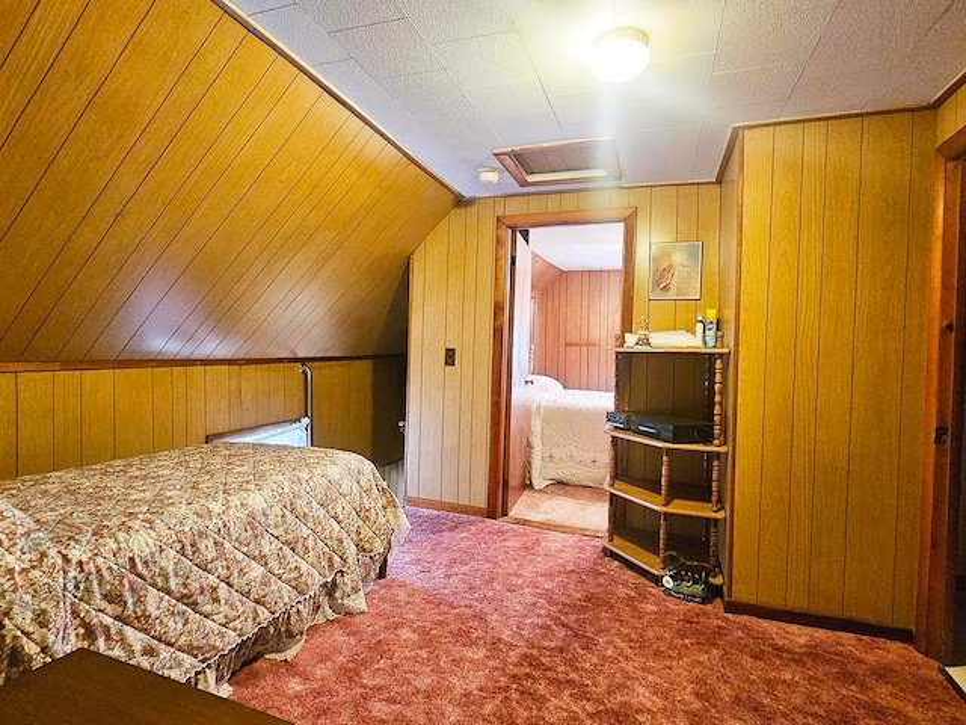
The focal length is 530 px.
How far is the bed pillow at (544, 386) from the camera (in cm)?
519.1
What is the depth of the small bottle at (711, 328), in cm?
275.6
